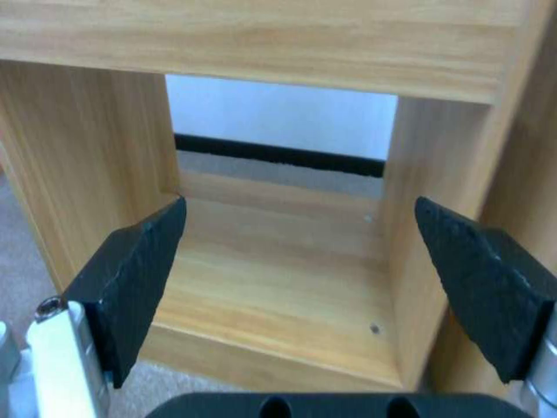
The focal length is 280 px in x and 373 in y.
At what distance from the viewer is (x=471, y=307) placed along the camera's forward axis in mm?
93

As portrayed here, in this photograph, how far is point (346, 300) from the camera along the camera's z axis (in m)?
0.506

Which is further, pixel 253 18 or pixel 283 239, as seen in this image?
pixel 283 239

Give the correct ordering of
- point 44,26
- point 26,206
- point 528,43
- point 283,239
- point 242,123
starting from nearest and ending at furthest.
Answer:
point 528,43 < point 44,26 < point 26,206 < point 283,239 < point 242,123

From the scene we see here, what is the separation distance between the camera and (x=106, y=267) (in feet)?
0.263

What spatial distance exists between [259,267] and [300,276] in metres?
0.082

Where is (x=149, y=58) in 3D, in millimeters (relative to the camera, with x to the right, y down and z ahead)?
(-122, -105, 262)

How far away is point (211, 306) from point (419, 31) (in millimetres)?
427

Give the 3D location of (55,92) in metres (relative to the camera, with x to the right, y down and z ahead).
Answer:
(-0.344, -0.133, 0.429)

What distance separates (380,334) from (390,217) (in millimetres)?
190

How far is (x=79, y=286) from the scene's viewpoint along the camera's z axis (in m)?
0.075

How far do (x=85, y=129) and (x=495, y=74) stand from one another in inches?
22.65

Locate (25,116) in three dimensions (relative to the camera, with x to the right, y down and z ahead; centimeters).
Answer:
(-35.4, -9.4, 38.9)

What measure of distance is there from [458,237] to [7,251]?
38.53 inches

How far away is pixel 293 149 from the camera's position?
1003 mm

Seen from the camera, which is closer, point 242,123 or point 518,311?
point 518,311

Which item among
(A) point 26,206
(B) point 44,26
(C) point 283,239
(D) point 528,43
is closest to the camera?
(D) point 528,43

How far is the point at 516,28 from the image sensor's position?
7.64 inches

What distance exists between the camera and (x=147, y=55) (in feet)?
0.859

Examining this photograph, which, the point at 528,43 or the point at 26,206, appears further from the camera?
the point at 26,206

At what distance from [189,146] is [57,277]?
666 mm

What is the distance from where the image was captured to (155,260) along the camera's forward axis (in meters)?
0.098

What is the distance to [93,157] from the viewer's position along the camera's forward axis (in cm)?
51.2
